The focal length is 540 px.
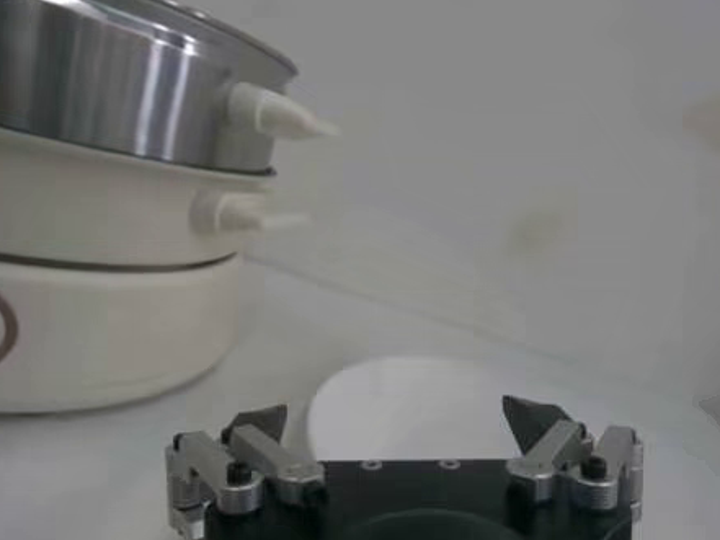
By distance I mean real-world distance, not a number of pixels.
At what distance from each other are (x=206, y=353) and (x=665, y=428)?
468mm

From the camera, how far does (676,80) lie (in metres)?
0.609

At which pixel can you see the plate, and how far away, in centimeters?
(402, 407), 39.6 centimeters

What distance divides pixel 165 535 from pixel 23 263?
142 mm

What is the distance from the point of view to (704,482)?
1.342 feet

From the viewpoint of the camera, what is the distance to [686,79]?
60.6 centimetres

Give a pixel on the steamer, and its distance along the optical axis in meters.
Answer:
(44,190), 0.245 meters

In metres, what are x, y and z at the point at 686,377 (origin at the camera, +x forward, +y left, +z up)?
(0.654, -0.408, -0.134)

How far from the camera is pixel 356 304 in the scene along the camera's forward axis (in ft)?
2.164

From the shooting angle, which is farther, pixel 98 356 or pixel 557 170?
pixel 557 170

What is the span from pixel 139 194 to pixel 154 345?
0.294 ft

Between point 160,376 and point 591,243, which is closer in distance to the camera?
point 160,376

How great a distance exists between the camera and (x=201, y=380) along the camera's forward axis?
15.01 inches

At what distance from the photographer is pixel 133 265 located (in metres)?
0.286

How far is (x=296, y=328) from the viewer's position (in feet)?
1.731

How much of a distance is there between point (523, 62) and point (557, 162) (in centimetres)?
12.4

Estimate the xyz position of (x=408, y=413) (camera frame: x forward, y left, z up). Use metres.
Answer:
(0.393, -0.036, -0.106)

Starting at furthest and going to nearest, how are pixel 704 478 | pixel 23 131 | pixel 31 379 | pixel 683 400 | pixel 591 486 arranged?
pixel 683 400
pixel 704 478
pixel 31 379
pixel 23 131
pixel 591 486

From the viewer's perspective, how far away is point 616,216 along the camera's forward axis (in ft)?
2.106
